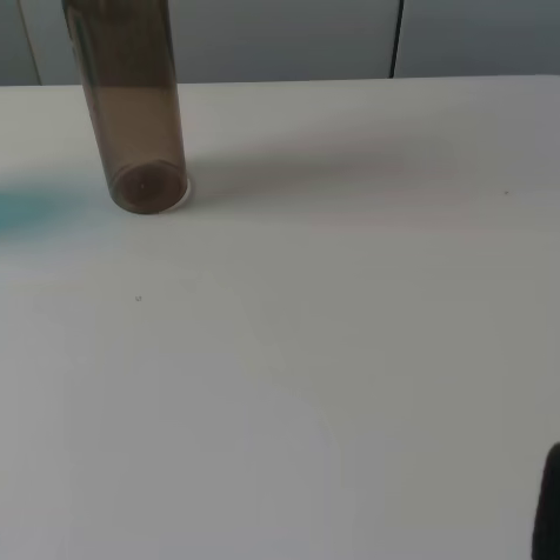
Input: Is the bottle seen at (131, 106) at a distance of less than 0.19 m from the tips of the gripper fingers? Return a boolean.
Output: False
